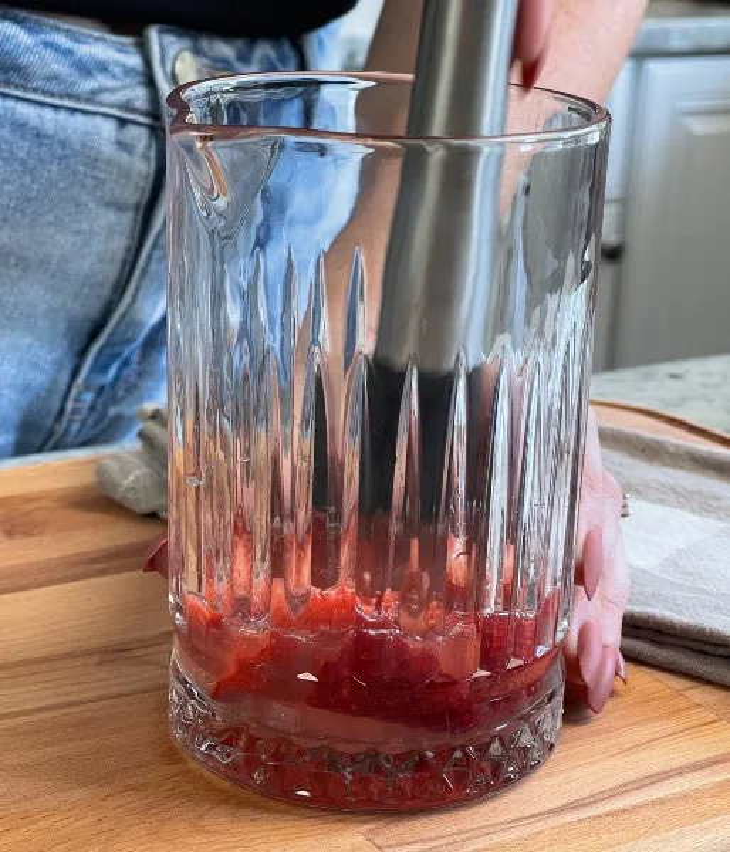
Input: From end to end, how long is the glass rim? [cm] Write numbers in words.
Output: ten centimetres
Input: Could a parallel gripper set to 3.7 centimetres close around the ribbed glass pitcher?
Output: no
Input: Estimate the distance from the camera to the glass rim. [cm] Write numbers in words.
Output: fifty-one centimetres
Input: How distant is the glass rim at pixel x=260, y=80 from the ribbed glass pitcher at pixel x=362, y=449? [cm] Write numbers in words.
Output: ten centimetres
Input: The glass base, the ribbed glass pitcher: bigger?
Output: the ribbed glass pitcher
